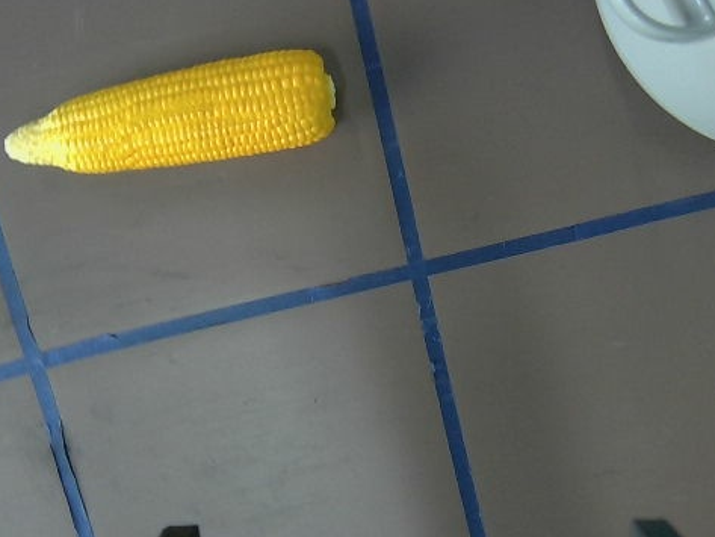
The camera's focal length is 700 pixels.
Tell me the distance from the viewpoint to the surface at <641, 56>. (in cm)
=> That's 34.1 cm.
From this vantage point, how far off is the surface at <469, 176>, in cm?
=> The depth is 41.5 cm.
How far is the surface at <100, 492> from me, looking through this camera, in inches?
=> Its depth is about 17.0 in.
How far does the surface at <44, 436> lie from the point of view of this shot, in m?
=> 0.428 m or so.
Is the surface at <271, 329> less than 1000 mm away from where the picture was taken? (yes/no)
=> yes
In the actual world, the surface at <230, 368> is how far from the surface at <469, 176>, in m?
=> Best guess: 0.184 m.
